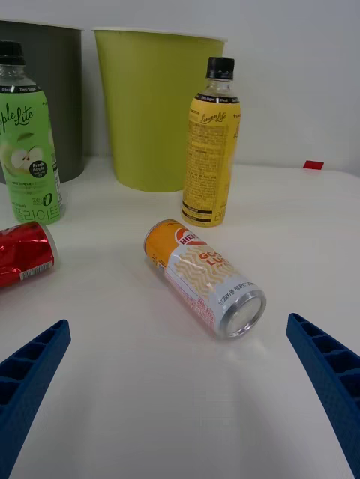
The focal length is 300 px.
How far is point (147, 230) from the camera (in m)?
0.401
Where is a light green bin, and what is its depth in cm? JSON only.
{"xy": [154, 105], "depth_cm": 42.8}
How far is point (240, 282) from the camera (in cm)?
24.0
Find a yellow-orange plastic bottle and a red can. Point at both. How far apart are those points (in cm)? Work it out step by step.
Yellow-orange plastic bottle: pixel (211, 146), depth ≈ 35.3 cm
Red can: pixel (22, 254), depth ≈ 28.0 cm
Difference across the image ≈ 22.8 cm
Depth difference = 35.3 - 28.0 = 7.3 cm
Total distance = √(difference across the image² + depth difference²) = √(22.8² + 7.3²) = 23.9 cm
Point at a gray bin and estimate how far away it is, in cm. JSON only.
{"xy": [52, 97], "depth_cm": 43.6}
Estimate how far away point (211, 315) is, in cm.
24.1
